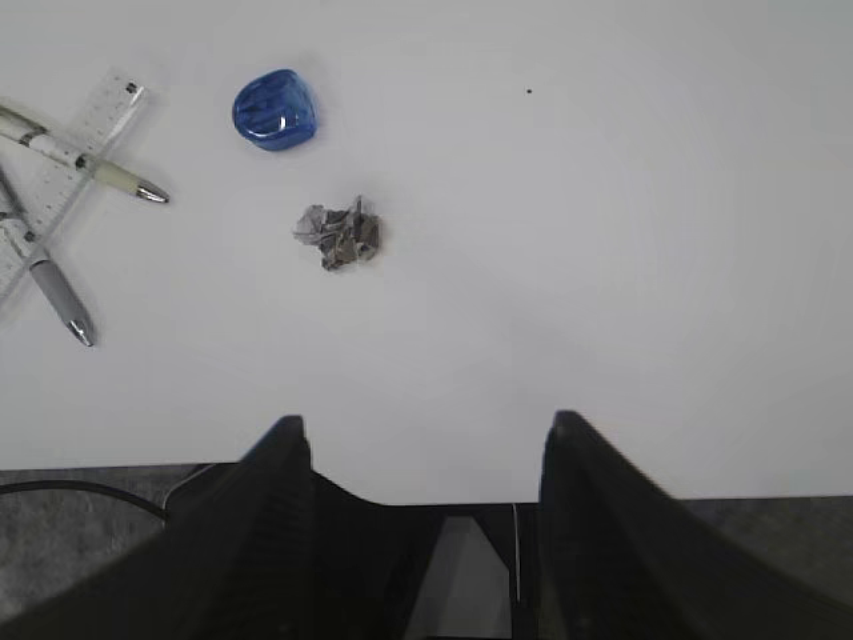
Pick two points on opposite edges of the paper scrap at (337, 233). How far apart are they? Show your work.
Actual size ~ 4.0 cm
Edges: (305, 244), (380, 220)
Apparent size = sqrt((380 - 305)**2 + (244 - 220)**2) = 79 px
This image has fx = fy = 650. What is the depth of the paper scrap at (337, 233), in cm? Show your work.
Depth = focal length * actual size / apparent size = 650 * 4.0 / 79 = 32.9 cm
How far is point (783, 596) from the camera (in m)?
0.065
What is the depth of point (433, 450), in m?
0.334
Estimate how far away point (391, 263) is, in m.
0.344
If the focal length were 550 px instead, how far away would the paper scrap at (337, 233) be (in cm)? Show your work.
Depth = focal length * actual size / apparent size = 550 * 4.0 / 79 = 27.8 cm
